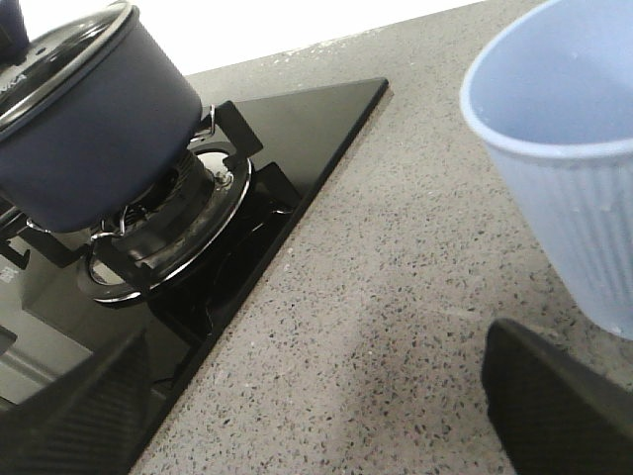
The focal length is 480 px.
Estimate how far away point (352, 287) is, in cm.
26.5
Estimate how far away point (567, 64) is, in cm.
15.8
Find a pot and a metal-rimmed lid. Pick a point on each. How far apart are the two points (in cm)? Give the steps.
Pot: at (100, 113), depth ≈ 29.2 cm
Metal-rimmed lid: at (51, 59), depth ≈ 30.0 cm
Gap in the image plane ≈ 4.8 cm
Depth gap = 30.0 − 29.2 = 0.8 cm
Total distance = √(gap in the image plane² + depth gap²) = √(4.8² + 0.8²) = 4.9 cm
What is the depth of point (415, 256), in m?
0.258
